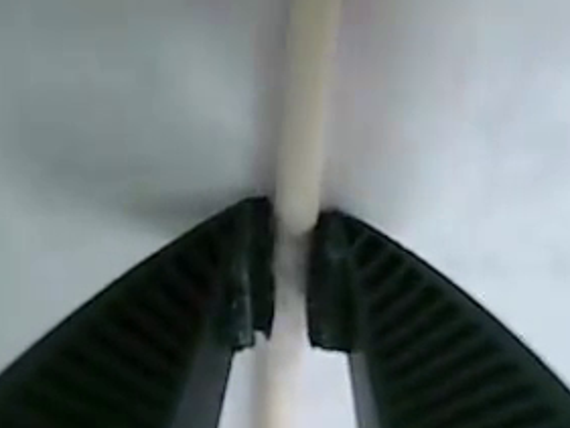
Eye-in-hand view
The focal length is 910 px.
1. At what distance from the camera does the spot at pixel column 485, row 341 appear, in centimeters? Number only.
10.6
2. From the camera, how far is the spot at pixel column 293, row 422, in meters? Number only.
0.166
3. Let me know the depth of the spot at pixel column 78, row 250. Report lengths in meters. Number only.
0.149
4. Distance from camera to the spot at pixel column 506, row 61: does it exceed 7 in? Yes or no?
No
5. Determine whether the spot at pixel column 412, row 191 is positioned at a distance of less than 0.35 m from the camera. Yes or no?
Yes
